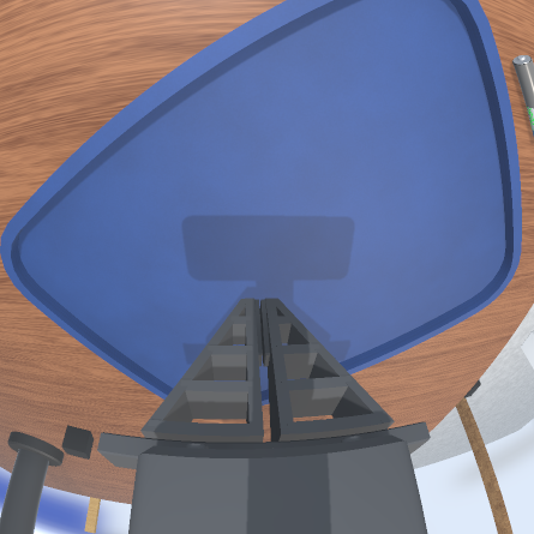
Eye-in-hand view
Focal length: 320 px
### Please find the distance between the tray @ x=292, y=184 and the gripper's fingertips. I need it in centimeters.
Around 5.1 centimeters

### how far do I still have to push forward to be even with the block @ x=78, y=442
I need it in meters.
Around 0.016 meters

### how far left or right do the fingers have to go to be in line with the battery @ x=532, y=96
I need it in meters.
Right 0.128 meters

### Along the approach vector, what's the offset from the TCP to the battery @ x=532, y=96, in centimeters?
Around 3.6 centimeters

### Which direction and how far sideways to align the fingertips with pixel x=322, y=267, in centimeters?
Right 3.4 centimeters

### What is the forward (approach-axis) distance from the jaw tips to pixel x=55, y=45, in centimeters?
Around 4.3 centimeters

